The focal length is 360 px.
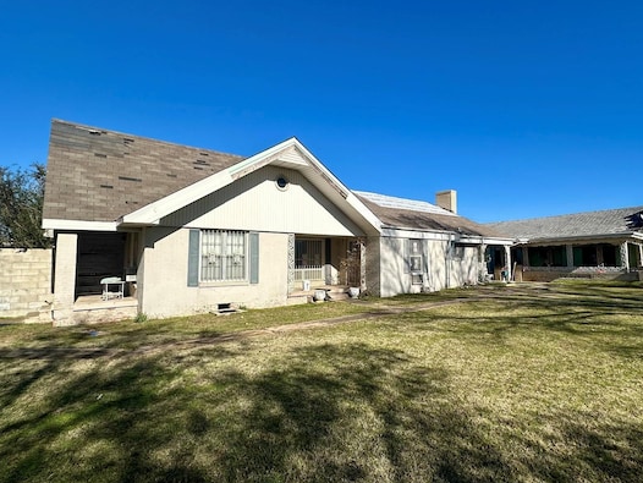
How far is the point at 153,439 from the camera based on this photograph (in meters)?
3.81

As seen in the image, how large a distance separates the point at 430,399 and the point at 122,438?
11.6 feet

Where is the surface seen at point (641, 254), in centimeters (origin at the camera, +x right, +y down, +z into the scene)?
(2360, 98, 2504)

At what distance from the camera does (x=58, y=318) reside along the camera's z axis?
992 centimetres

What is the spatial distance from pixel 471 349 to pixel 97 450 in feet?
19.5

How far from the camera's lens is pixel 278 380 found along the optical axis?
5.37 metres

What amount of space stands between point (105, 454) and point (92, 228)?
804cm

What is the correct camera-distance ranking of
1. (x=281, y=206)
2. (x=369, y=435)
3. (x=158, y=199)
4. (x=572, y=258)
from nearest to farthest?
(x=369, y=435) < (x=158, y=199) < (x=281, y=206) < (x=572, y=258)

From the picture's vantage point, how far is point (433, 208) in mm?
24402

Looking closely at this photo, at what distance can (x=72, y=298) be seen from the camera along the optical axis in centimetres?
1001

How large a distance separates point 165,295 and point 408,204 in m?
16.1

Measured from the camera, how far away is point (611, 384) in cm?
483

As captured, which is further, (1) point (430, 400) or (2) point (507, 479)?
(1) point (430, 400)

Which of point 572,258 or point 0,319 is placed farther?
point 572,258

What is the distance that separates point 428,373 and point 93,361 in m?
5.83

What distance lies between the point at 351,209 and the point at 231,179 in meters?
5.27

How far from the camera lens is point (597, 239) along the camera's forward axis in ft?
84.0

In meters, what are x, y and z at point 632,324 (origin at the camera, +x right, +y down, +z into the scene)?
(7.85, 2.09, 8.61)

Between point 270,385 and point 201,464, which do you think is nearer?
point 201,464

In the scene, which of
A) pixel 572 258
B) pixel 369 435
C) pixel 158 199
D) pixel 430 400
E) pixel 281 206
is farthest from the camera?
pixel 572 258

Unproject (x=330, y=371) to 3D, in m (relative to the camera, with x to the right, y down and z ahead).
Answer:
(0.16, 2.07, 5.77)

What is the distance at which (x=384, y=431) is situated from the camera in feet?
12.5

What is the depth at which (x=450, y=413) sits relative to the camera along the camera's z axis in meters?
4.13
